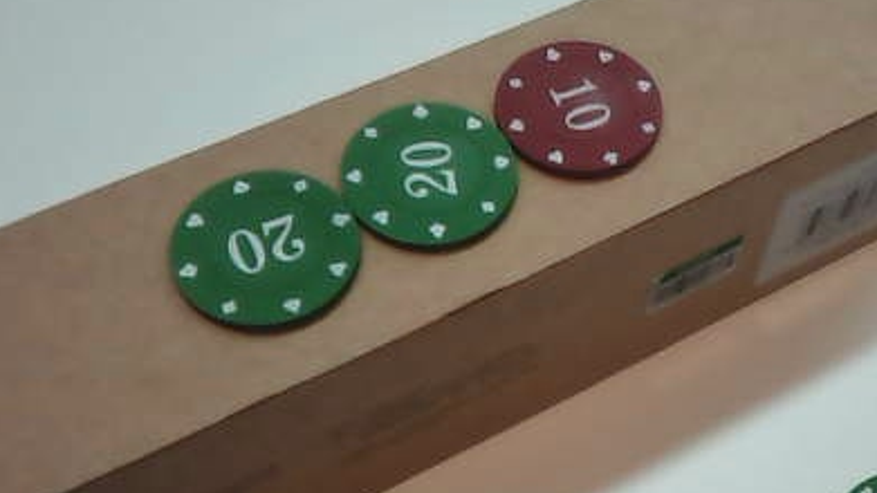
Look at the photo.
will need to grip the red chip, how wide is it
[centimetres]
3.8cm.
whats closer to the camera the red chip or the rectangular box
The rectangular box.
